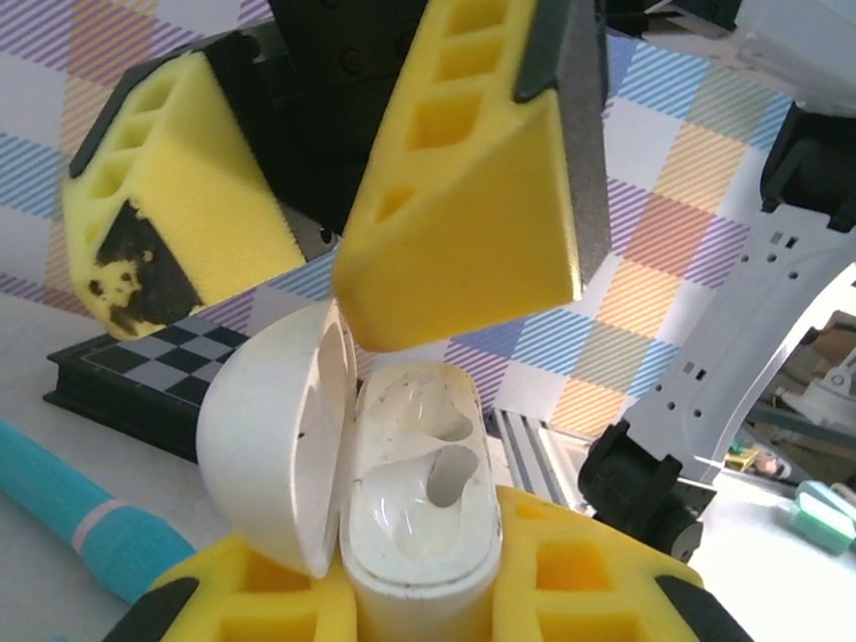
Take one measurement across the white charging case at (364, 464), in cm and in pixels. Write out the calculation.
True size ≈ 4.2 cm
Edges: (229, 360), (498, 567)
Apparent size = sqrt((498 - 229)^2 + (567 - 360)^2) = 339 px
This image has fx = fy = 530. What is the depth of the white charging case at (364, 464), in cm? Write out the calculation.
Depth = focal length * true size / apparent size = 530 * 4.2 / 339 = 6.6 cm
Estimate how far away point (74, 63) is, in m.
0.595
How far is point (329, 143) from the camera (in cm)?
14.4
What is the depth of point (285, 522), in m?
0.054
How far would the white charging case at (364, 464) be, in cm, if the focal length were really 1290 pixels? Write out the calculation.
Depth = focal length * true size / apparent size = 1290 * 4.2 / 339 = 16.0 cm
